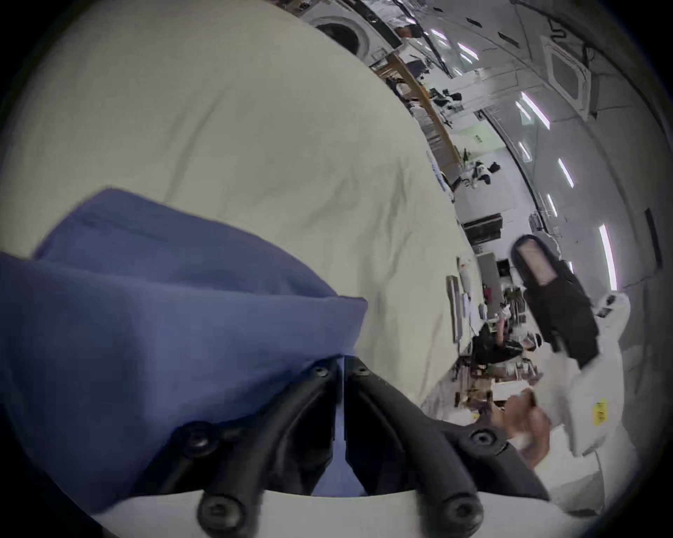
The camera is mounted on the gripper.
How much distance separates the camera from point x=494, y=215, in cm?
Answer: 400.0 centimetres
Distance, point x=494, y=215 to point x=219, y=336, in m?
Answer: 5.866 metres
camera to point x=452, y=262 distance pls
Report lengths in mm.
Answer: 504 millimetres
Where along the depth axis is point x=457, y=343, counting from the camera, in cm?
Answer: 41.8 centimetres
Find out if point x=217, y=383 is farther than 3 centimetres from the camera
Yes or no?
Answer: Yes
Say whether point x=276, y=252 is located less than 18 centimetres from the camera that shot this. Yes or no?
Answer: Yes
